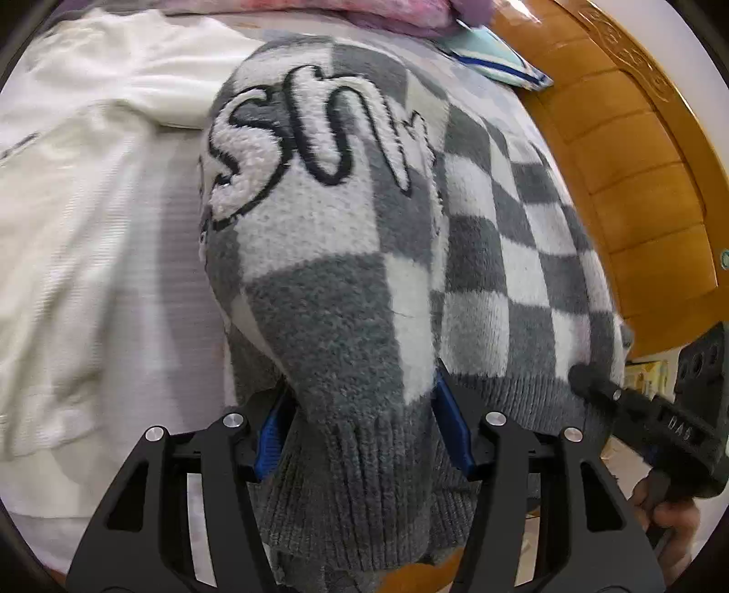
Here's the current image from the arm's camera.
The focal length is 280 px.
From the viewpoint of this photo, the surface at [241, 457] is 60mm away.
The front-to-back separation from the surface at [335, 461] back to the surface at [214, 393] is 86mm.
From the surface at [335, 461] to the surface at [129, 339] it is 163mm.
